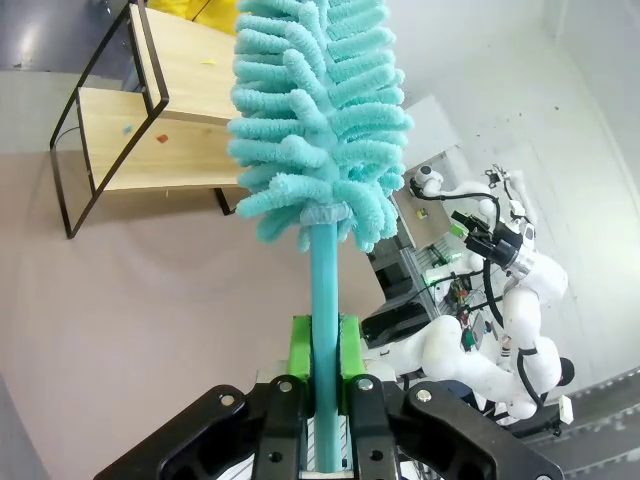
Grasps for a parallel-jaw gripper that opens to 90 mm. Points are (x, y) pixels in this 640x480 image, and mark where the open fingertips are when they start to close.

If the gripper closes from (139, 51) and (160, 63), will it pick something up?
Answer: Yes

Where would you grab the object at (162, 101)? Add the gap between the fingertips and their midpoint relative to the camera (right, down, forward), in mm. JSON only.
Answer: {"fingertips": [[133, 70], [165, 63]], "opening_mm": 54, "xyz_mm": [-199, -208, 354]}

